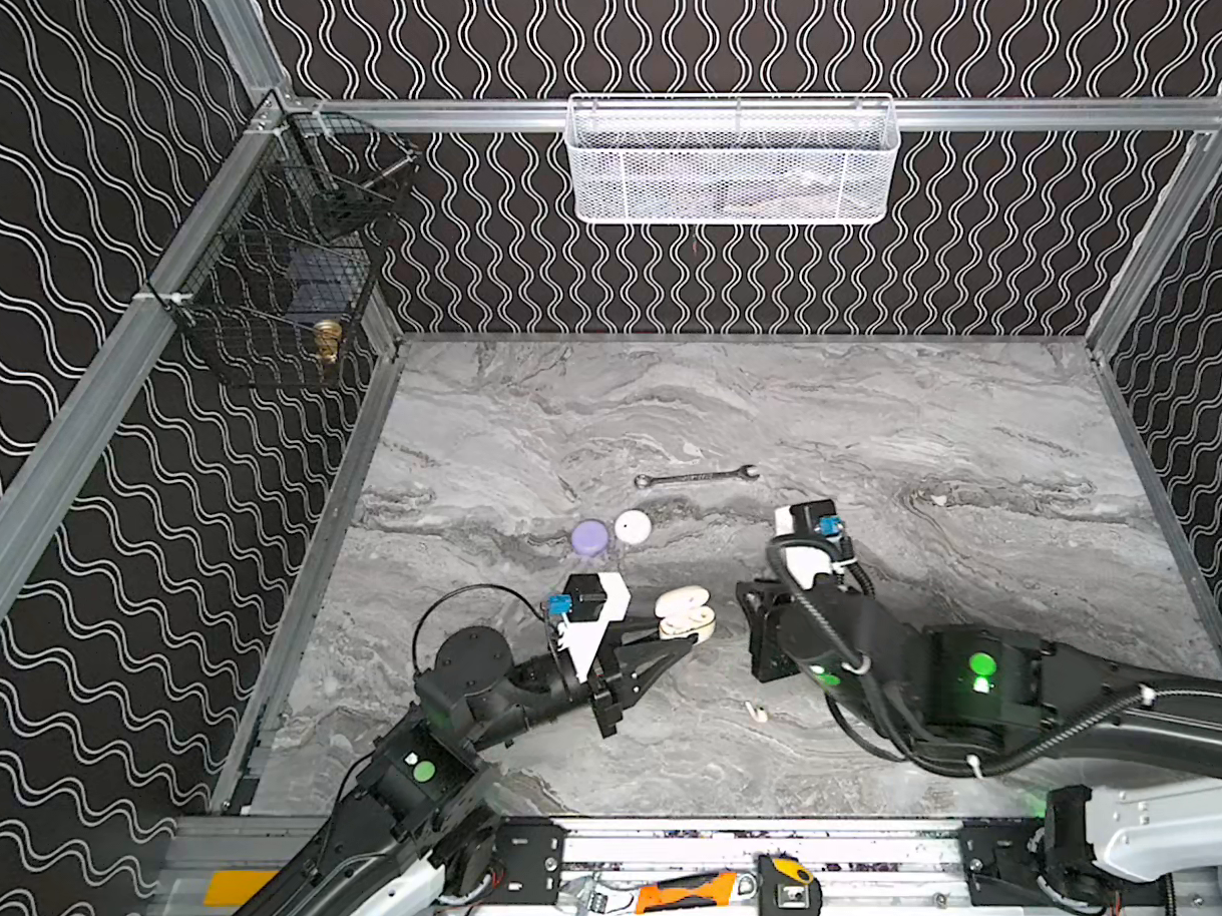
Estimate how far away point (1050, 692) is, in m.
0.471
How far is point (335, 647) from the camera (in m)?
0.906
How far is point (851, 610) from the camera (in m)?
0.494
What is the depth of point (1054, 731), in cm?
46.1
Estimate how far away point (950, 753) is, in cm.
48.0
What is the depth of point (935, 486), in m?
1.057
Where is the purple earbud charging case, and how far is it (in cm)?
(590, 537), 98.2 cm
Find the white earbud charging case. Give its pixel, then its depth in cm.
(627, 520), 100.4 cm
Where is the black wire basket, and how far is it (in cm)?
(279, 290), 94.9 cm
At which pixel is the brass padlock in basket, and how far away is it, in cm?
(327, 332), 83.2 cm
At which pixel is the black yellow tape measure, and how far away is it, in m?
(784, 886), 0.722 m
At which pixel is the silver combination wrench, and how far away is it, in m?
(746, 471), 1.061 m
